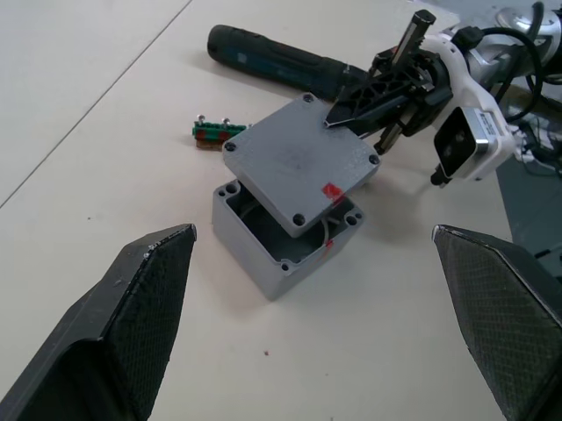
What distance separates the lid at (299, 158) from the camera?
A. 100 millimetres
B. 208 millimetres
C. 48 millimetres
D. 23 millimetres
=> B.
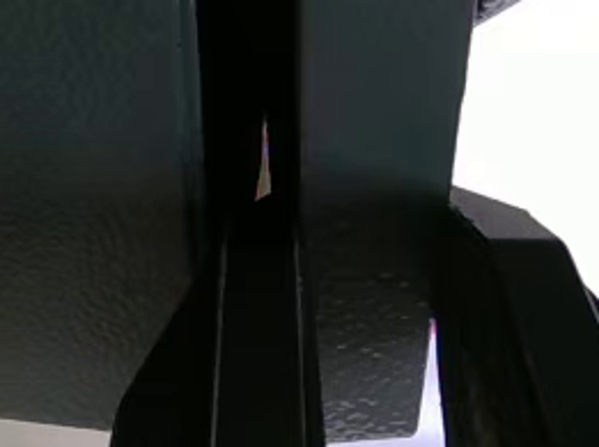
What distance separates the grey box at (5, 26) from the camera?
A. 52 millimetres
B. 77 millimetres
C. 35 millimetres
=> B.
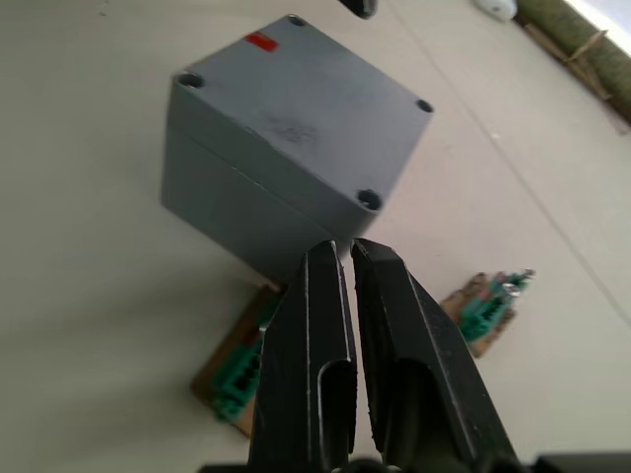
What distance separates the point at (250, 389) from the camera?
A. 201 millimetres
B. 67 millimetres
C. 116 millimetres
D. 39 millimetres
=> C.
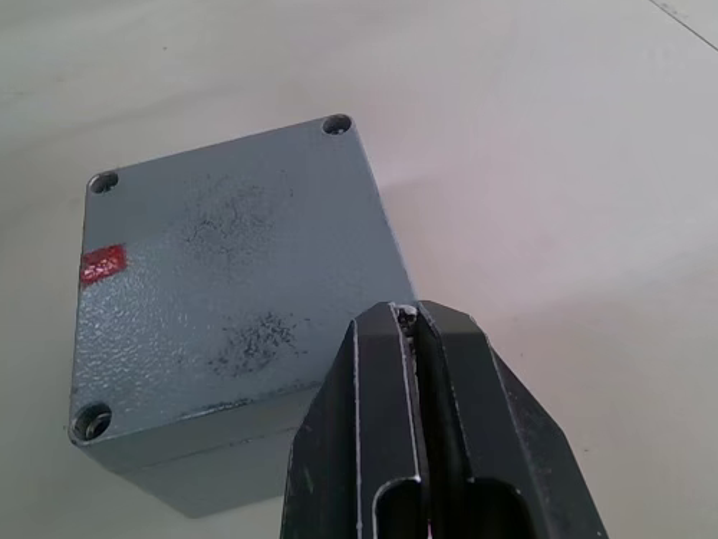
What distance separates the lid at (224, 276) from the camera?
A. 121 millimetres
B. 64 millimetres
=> A.
